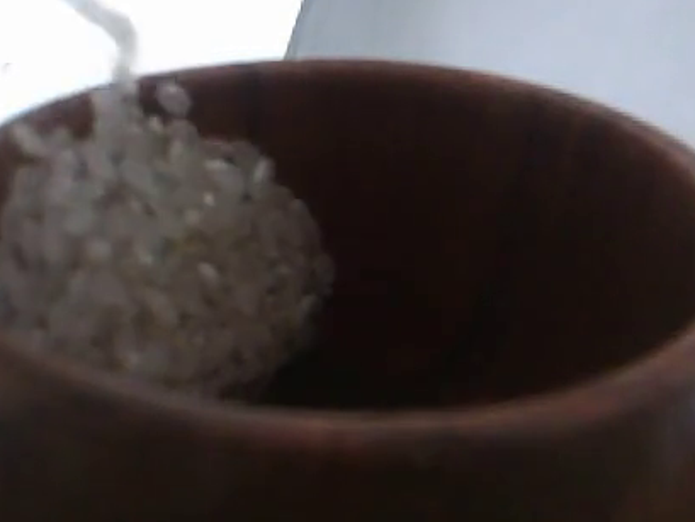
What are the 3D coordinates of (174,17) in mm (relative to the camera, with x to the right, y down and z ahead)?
(-58, -81, 277)

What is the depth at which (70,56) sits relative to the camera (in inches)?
9.69

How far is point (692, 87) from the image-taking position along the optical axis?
315mm

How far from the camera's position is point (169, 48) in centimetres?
28.5

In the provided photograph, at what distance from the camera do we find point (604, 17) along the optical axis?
32.8 cm

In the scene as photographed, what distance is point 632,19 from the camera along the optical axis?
32.2 cm

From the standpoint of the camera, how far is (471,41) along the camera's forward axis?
35.8cm

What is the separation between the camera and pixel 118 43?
0.818ft

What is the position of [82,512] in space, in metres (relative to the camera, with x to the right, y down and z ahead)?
(-0.018, 0.017, 0.056)

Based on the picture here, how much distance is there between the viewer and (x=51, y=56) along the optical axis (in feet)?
0.79

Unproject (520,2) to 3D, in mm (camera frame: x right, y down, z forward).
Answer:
(70, -105, 343)

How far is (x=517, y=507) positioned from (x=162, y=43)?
251 mm

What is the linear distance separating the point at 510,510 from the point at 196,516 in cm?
2.0

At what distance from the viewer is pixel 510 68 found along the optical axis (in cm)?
35.2
